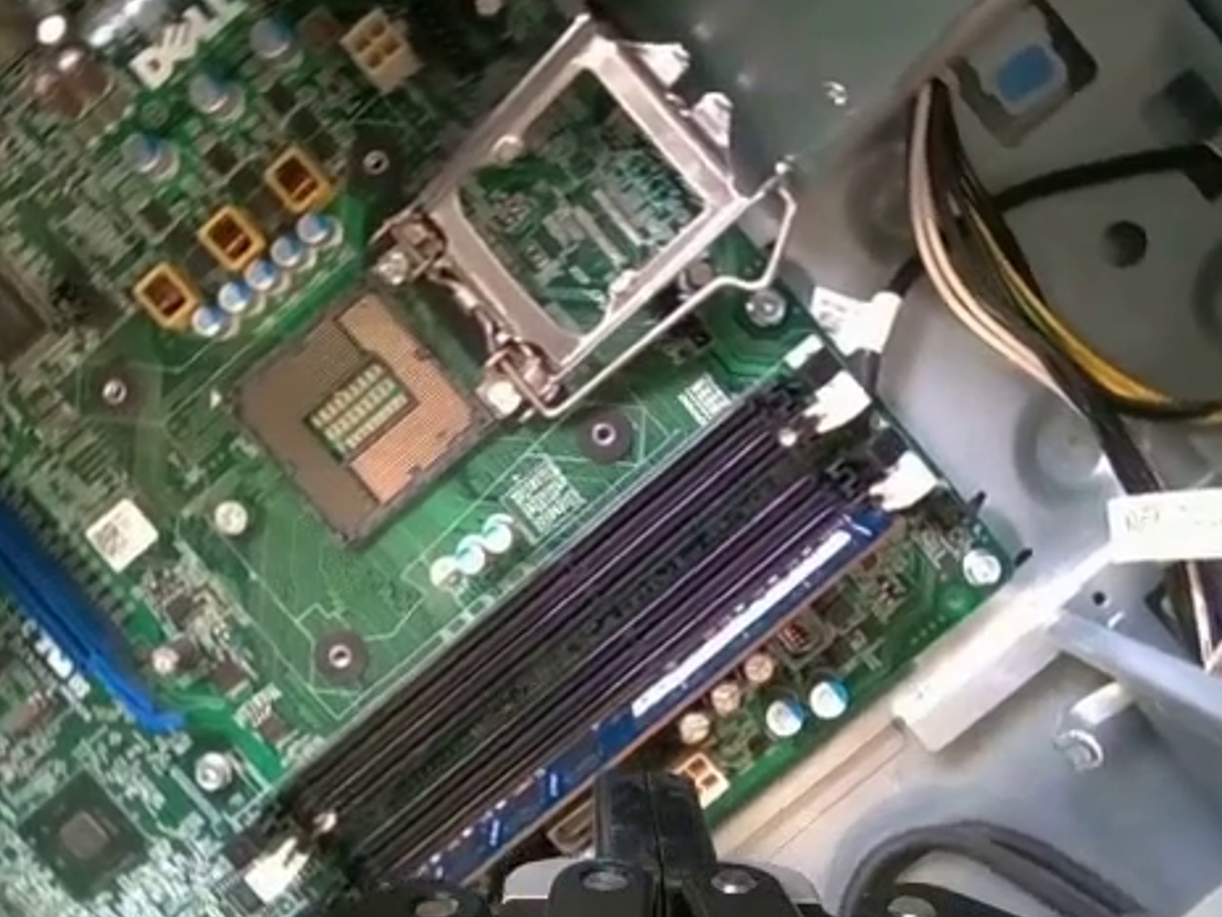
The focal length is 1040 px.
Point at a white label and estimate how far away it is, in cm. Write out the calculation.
Position in the image: (1186, 523)
Endpoints: (1173, 491), (1178, 559)
Size in the image = sqrt((1178 - 1173)^2 + (559 - 491)^2) = 68 px
Real size ≈ 1.3 cm
Depth = focal length * real size / size in the image = 1040 * 1.3 / 68 = 19.9 cm
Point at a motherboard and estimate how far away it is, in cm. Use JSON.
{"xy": [291, 446], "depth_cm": 22.1}
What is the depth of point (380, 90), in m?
0.215
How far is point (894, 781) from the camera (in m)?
0.241
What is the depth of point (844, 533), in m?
0.201
